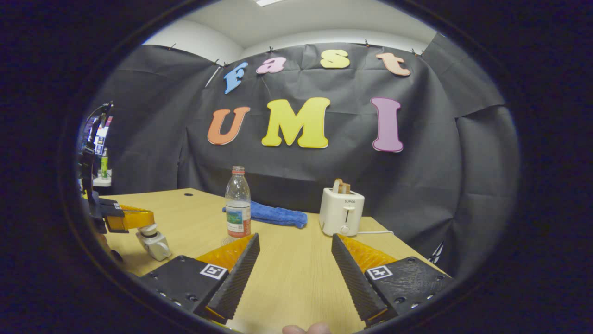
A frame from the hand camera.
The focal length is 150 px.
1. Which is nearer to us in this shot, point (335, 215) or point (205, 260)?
point (205, 260)
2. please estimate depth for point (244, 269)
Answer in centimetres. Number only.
8.3
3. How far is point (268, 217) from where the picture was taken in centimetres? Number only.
52.4
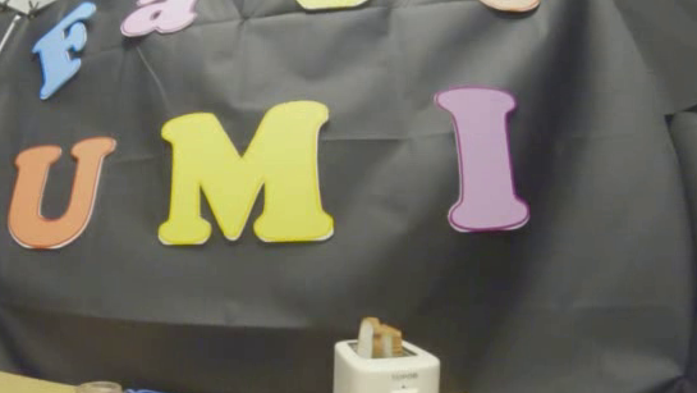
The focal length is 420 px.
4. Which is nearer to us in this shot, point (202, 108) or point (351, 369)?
point (351, 369)
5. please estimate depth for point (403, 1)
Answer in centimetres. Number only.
85.5
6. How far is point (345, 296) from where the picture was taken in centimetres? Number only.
67.3
